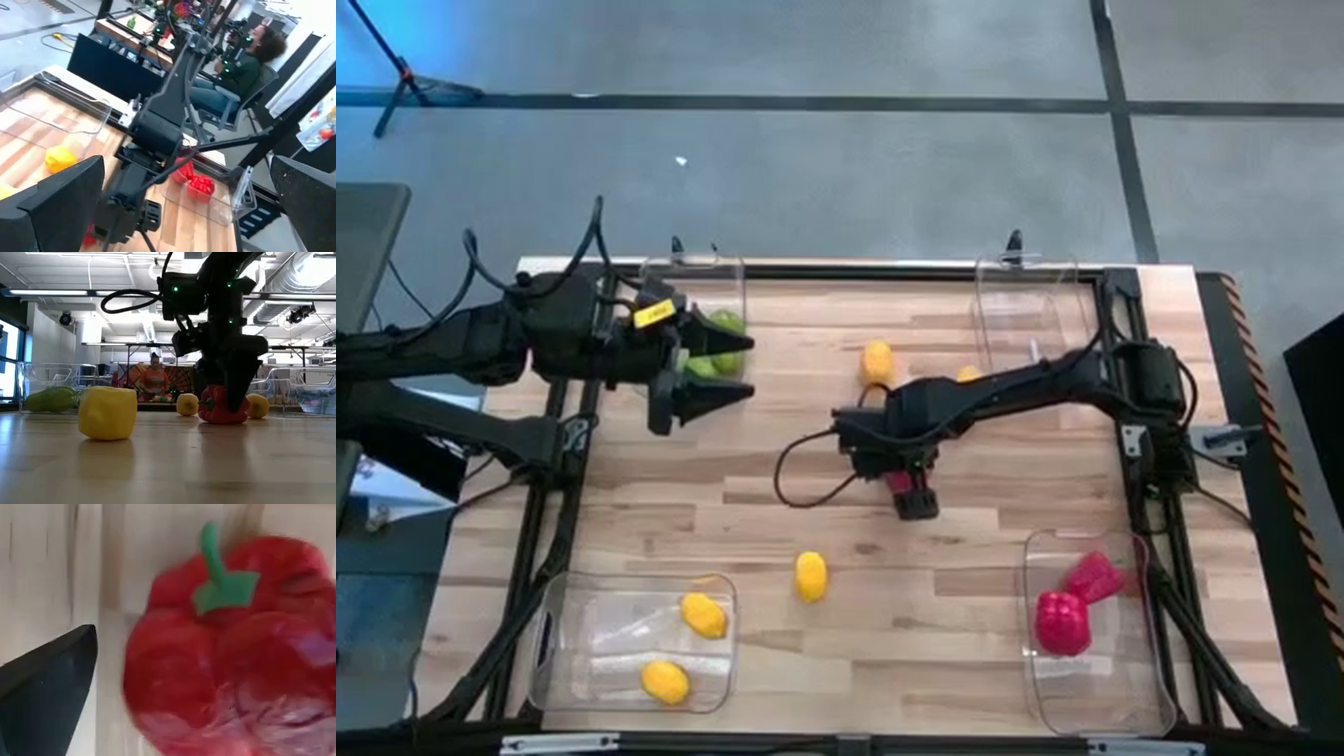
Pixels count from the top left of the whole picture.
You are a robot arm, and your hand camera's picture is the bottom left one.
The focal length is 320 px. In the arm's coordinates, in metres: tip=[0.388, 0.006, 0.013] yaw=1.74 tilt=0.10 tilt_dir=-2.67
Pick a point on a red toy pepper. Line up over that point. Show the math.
Red toy pepper: at (253, 653)
Spot straight below the gripper: (220, 639)
Gap right in the image ~ 0.005 m
Gap up in the image ~ 0.012 m (measured in the arm's xy plane; from this camera angle, the point appears below the landing spot)
Image right, in the arm's axes = (cos(yaw), sin(yaw)) = (cos(1.74), sin(1.74)) = (-0.168, 0.986)
Image up, in the arm's axes = (-sin(yaw), cos(yaw)) = (-0.986, -0.168)
Move = gap right * image right + gap up * image up = 0.005 * (-0.168, 0.986) + 0.012 * (-0.986, -0.168) = (-0.013, 0.003) m
New position = tip + move = (0.388, 0.006) + (-0.013, 0.003) = (0.375, 0.009) m
Length of the move = sqrt((-0.013)**2 + 0.003**2) = 0.013 m
Lined up before moving (within 0.02 m)? 0.013 < 0.02, so yes
